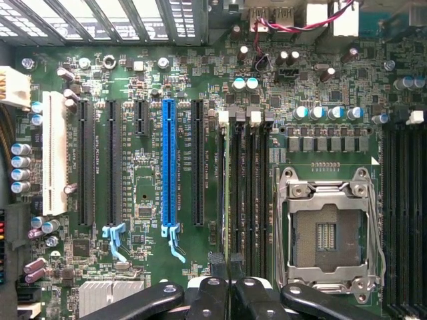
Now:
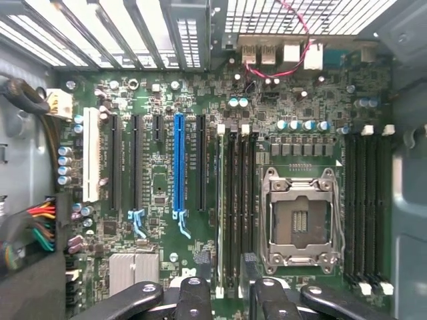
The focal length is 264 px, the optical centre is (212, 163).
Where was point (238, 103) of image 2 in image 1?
[245, 84]
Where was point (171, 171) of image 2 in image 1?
[159, 173]
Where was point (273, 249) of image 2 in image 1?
[292, 273]
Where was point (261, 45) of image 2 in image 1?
[276, 6]
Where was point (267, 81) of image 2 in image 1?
[283, 55]
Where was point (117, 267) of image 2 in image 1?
[90, 300]
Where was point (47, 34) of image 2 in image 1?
out of view
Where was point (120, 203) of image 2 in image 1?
[94, 216]
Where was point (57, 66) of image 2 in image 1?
[6, 36]
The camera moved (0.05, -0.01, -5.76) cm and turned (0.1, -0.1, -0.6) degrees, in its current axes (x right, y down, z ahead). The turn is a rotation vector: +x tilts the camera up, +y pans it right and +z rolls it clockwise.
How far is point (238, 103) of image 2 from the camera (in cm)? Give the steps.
In image 1: (245, 84)
Lens distortion: small
With the camera's turn undone = (245, 84) rotated by (-0.1, 0.1, 0.6) degrees = (246, 85)
Disparity in y = 85 - 103 = -18 px
Pixels from centre = 85 - 163 = -78 px
Depth = (focal length · move down - pixels from centre · move ahead) / disparity = (264 · (-0.01) - (-78) · (-5.76)) / (-18) = (-2.64 - 449.28) / (-18) = -451.92 / (-18) = 25.1 cm
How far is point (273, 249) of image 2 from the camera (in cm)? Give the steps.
In image 1: (292, 273)
Lens distortion: small
With the camera's turn undone = (292, 273) rotated by (-0.1, 0.1, 0.6) degrees = (291, 274)
Disparity in y = 274 - 249 = 25 px
Pixels from centre = 274 - 163 = 111 px
Depth = (focal length · move down - pixels from centre · move ahead) / disparity = (264 · (-0.01) - 111 · (-5.76)) / 25 = (-2.64 - (-639.36)) / 25 = 636.72 / 25 = 25.5 cm
